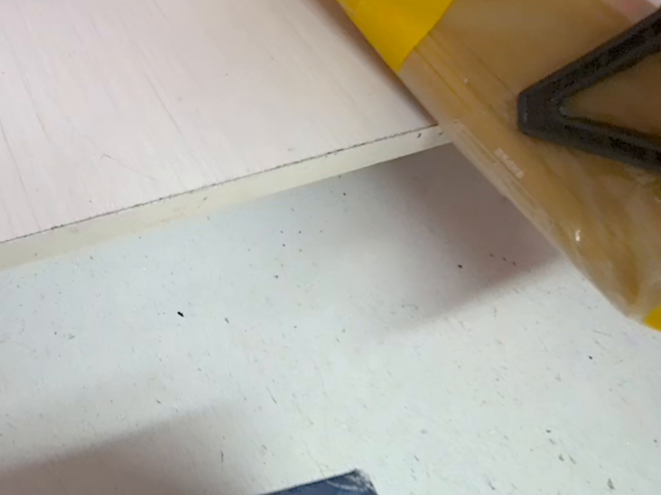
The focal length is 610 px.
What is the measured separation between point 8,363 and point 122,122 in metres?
0.104

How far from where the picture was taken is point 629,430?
1.054 feet

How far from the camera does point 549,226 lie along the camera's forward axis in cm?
25.7

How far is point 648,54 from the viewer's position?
9.39 inches

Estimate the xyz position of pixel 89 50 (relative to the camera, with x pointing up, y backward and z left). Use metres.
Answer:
(0.081, -0.245, 0.102)

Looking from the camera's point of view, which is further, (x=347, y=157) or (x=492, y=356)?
(x=492, y=356)

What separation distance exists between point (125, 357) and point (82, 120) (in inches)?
3.70

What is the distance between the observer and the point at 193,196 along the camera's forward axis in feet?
0.738

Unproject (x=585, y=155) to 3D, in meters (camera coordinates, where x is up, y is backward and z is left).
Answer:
(0.031, -0.255, -0.083)

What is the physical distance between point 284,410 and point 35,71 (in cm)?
16.8

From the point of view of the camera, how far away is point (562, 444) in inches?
11.88

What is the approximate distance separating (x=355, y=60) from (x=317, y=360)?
131 mm

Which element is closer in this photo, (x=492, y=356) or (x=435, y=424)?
(x=435, y=424)

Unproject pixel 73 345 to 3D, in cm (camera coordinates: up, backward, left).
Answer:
(-3.9, -23.5, 10.6)

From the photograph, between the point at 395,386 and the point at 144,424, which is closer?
the point at 144,424

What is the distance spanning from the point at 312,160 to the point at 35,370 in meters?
0.139

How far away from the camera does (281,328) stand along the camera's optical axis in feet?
0.913

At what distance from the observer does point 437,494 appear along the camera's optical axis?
0.865 feet

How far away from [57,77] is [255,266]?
0.122 meters

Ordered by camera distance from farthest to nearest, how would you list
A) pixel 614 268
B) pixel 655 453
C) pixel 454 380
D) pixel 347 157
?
pixel 655 453 → pixel 454 380 → pixel 347 157 → pixel 614 268

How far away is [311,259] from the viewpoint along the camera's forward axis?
0.307 meters

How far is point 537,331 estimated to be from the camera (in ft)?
1.097

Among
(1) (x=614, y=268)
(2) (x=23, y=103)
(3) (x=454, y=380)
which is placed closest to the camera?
(2) (x=23, y=103)
